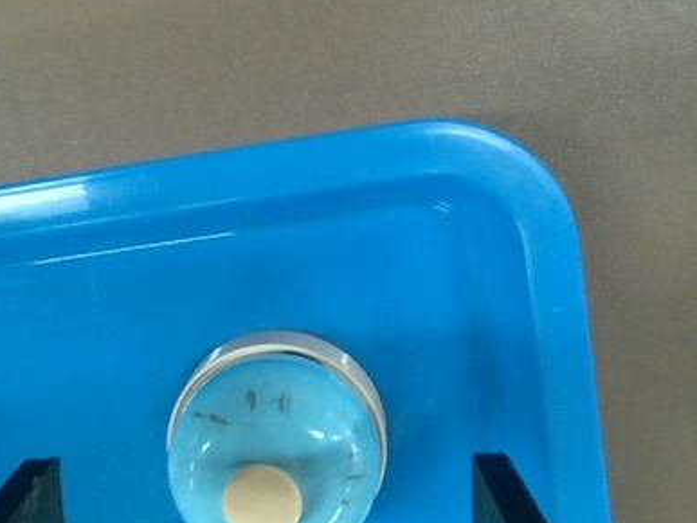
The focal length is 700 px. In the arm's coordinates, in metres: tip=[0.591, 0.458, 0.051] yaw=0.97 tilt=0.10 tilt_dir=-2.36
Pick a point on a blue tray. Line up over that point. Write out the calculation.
Blue tray: pixel (6, 327)
Spot straight below the gripper: (275, 441)
Offset right in the picture: about -0.088 m
Offset up in the picture: about 0.019 m
Picture right, in the arm's axes = (cos(yaw), sin(yaw)) = (cos(0.97), sin(0.97)) = (0.565, 0.825)
Picture up, in the arm's axes = (-sin(yaw), cos(yaw)) = (-0.825, 0.565)
Move = offset right * picture right + offset up * picture up = -0.088 * (0.565, 0.825) + 0.019 * (-0.825, 0.565) = (-0.065, -0.062) m
Goal = tip + move = (0.591, 0.458) + (-0.065, -0.062) = (0.526, 0.396) m
Distance to move = sqrt((-0.065)^2 + (-0.062)^2) = 0.090 m
Lined up before the move (within 0.02 m)? 0.090 >= 0.02, so no
